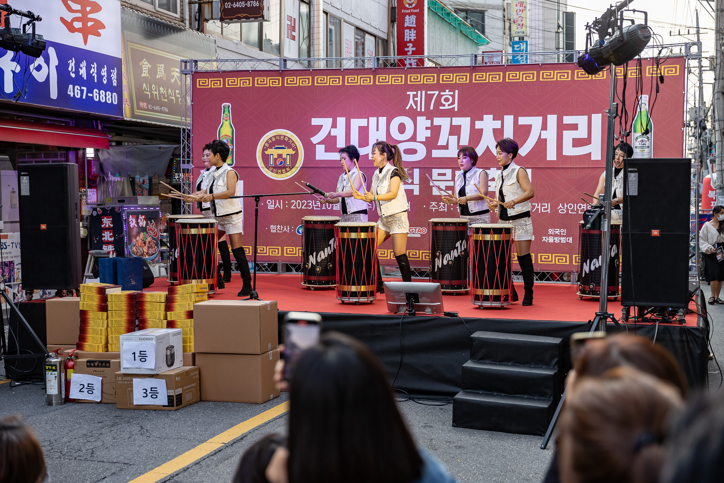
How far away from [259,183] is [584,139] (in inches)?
168

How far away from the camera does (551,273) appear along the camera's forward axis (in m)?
8.59

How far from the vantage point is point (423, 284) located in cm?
561

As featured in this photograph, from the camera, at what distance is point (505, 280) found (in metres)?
6.51

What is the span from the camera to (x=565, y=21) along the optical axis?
47219 mm

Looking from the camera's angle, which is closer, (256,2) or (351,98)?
(351,98)

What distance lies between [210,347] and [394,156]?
9.77ft

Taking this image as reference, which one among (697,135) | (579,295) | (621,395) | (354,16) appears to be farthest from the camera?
(354,16)

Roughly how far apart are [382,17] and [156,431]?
63.0ft

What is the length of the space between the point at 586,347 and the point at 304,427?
24.0 inches

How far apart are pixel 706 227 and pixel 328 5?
11.9m

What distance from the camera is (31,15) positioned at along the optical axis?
746cm

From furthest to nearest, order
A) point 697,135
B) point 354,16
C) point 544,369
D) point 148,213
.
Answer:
point 354,16, point 148,213, point 697,135, point 544,369

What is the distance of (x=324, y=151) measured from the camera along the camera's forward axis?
9148 mm

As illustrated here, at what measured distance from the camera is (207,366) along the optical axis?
555 cm

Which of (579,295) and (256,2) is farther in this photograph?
(256,2)

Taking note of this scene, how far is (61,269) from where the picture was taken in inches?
246

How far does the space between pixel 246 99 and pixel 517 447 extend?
6.53 metres

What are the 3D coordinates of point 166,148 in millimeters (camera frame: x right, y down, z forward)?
(-3440, -1627, 11969)

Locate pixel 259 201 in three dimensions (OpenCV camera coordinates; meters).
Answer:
(-1.22, -0.48, 8.05)

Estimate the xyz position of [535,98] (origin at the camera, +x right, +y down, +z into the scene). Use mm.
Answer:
(2141, -1757, 8406)

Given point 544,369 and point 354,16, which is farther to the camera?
point 354,16

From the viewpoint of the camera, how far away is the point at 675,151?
792 centimetres
